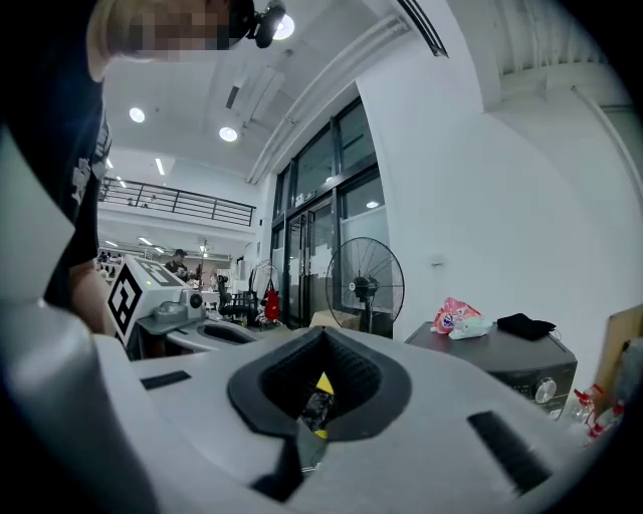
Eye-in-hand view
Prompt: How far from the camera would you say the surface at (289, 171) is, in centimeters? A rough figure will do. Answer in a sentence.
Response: The distance between the lens and the surface at (289, 171) is 381cm.

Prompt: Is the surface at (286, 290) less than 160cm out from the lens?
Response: No

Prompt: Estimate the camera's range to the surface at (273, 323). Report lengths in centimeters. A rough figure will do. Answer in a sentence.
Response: Measured from the camera, the surface at (273, 323) is 304cm away.

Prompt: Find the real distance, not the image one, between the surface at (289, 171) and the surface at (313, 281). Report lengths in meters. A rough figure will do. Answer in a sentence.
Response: The surface at (289, 171) and the surface at (313, 281) sit about 3.10m from each other.

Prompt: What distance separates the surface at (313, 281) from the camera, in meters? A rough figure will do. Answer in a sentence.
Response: The surface at (313, 281) sits 2.61m from the camera.

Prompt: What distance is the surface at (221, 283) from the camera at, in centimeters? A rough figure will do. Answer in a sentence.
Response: Seen from the camera, the surface at (221, 283) lies at a depth of 291cm.

